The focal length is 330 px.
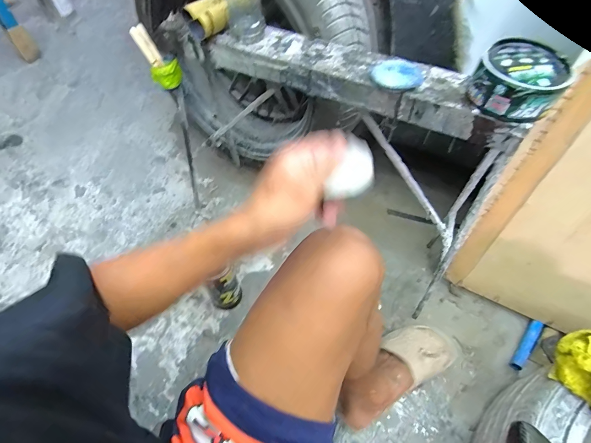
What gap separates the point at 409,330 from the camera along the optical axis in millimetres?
743

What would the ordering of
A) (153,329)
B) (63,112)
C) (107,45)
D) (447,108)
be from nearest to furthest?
(447,108)
(153,329)
(63,112)
(107,45)

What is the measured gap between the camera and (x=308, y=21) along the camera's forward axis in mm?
673

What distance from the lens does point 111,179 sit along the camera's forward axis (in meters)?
1.11

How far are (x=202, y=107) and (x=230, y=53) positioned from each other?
493mm

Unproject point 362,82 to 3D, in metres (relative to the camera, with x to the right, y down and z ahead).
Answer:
(0.110, -0.227, 0.536)

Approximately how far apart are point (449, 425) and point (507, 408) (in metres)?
0.16

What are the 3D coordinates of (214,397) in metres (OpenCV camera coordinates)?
(-0.096, 0.207, 0.383)

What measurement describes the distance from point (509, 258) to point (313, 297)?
0.61 m

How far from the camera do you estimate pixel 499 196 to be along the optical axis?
2.184 ft

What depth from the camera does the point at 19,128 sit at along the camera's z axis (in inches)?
51.39

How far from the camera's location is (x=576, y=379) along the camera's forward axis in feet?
1.72

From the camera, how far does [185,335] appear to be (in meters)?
0.81

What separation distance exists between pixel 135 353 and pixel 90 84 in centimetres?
124.4

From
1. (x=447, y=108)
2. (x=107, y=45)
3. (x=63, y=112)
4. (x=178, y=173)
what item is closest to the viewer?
(x=447, y=108)

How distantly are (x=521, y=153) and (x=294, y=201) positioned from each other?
0.51 m

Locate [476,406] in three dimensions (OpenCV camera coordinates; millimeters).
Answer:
(399, 407, 720)

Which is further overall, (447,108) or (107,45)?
(107,45)

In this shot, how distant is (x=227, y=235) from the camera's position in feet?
1.01

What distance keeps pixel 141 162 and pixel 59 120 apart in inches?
17.98

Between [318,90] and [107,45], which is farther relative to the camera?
[107,45]

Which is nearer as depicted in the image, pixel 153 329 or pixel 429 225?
pixel 153 329

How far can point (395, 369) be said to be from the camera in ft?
2.16
